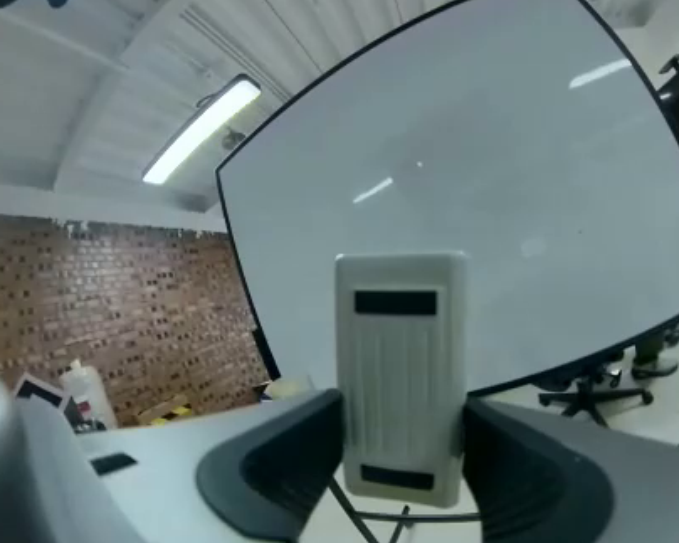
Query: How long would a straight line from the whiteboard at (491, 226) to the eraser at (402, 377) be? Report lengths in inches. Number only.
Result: 19.0
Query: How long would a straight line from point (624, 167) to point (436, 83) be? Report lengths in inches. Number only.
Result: 17.7
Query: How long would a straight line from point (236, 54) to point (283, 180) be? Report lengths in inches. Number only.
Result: 62.9
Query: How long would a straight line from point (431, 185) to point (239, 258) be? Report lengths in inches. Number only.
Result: 24.5
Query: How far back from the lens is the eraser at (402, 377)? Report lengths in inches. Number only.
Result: 2.7
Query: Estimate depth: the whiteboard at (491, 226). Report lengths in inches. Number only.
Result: 17.3
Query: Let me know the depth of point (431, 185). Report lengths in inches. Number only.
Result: 19.5
